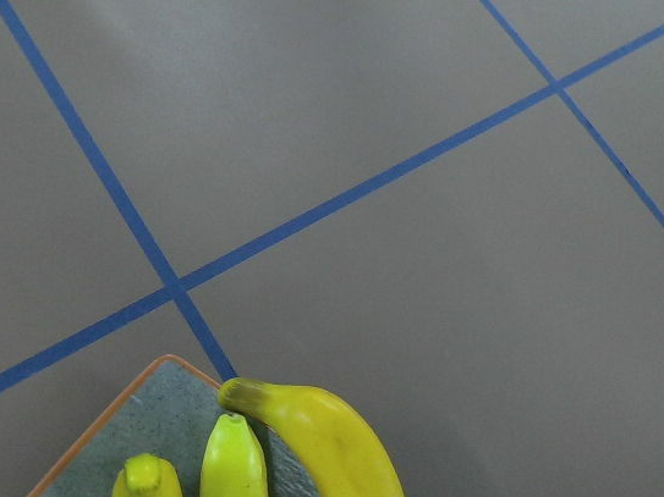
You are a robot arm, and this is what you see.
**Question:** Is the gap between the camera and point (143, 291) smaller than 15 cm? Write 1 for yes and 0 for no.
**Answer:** 0

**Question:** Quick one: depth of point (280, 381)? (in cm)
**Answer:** Around 36.9 cm

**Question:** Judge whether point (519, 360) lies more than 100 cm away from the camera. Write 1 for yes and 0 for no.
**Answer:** 0

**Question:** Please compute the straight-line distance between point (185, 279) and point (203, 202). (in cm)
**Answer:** Around 5.9 cm

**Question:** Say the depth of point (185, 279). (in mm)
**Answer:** Around 374 mm

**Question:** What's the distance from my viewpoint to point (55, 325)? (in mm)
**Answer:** Around 340 mm

